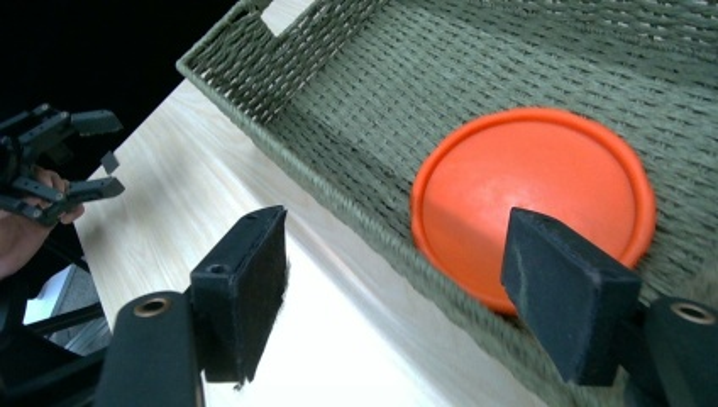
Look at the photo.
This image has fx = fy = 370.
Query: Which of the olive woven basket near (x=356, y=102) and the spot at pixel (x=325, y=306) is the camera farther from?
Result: The olive woven basket near (x=356, y=102).
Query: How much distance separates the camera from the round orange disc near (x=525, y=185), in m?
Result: 0.250 metres.
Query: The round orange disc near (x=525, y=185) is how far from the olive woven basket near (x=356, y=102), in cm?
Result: About 19.5 centimetres, straight-line.
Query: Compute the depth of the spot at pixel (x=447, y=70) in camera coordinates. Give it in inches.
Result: 13.7 inches from the camera.
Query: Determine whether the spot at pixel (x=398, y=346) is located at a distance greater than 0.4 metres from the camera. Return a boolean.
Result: False
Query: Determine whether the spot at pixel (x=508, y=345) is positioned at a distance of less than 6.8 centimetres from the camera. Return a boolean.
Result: False
